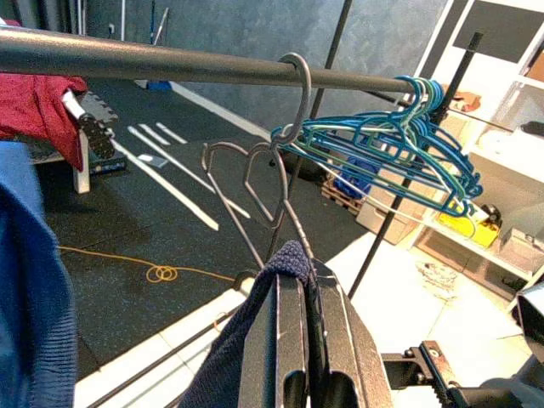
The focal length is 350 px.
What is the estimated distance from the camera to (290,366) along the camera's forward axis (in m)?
0.07

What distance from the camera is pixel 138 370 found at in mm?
920

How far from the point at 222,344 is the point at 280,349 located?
0.135 ft

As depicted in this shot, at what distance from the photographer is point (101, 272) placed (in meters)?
1.15

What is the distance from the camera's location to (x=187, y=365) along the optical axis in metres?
0.97

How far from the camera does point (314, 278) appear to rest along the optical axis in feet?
0.30

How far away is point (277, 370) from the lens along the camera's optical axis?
0.07 metres

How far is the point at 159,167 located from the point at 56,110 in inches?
28.81

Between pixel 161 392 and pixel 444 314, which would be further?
pixel 444 314

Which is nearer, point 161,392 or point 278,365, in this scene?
point 278,365

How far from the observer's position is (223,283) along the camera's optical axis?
1.26 meters

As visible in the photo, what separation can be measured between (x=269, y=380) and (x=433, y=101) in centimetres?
58.7

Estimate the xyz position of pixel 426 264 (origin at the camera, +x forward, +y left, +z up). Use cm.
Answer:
(177.7, -77.1, -31.4)

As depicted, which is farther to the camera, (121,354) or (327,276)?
(121,354)

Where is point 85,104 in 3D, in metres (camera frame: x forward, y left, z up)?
(1.245, 0.695, 0.359)

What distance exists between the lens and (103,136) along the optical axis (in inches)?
44.71

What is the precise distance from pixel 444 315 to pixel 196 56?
158.0 centimetres

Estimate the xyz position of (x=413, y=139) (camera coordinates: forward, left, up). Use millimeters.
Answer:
(540, -214, 100)

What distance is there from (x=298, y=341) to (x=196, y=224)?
148.1 centimetres

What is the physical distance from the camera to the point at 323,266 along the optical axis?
96mm

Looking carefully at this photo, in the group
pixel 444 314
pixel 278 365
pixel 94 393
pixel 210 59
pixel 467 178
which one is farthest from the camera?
pixel 444 314

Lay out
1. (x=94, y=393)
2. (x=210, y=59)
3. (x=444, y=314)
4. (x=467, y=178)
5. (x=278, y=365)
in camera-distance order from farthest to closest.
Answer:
1. (x=444, y=314)
2. (x=94, y=393)
3. (x=467, y=178)
4. (x=210, y=59)
5. (x=278, y=365)

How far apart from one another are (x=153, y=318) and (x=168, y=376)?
194 millimetres
